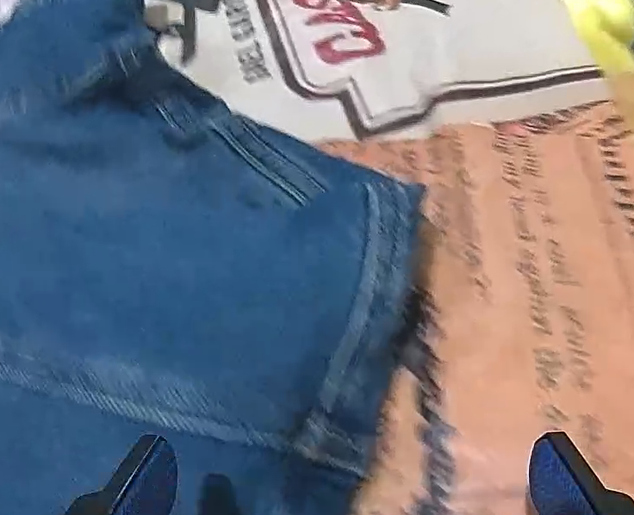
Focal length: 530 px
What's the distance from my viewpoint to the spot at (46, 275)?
20.1 cm or so.
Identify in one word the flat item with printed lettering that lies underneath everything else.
Sheet
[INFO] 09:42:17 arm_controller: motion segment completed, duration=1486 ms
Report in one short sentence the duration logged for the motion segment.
The motion segment took 1486 ms.
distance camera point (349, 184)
Maybe 20.3 cm.
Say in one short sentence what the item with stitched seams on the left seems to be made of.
It seems to be made of denim.
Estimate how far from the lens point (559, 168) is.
The depth is 21.3 cm.
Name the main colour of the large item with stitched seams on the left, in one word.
Blue
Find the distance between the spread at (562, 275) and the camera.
Somewhere near 18.2 cm.
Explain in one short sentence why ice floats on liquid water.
Ice floats because it is less dense than liquid water.
